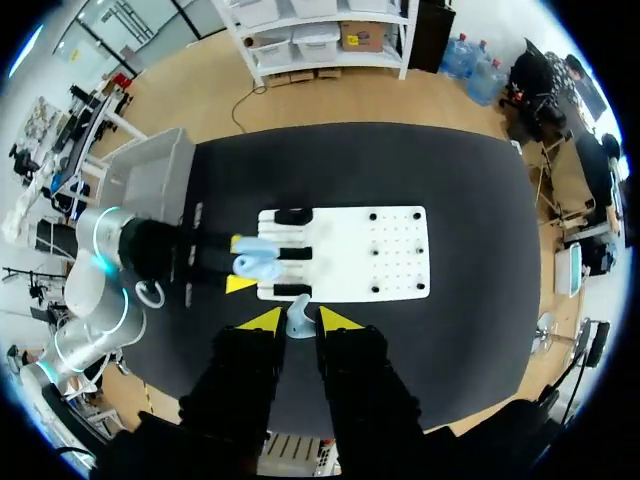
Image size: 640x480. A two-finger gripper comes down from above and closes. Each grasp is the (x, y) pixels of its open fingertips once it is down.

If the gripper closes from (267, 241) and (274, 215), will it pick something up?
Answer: No

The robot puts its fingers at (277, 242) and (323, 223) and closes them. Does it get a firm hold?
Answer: No

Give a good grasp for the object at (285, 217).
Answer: [[295, 205], [295, 233]]

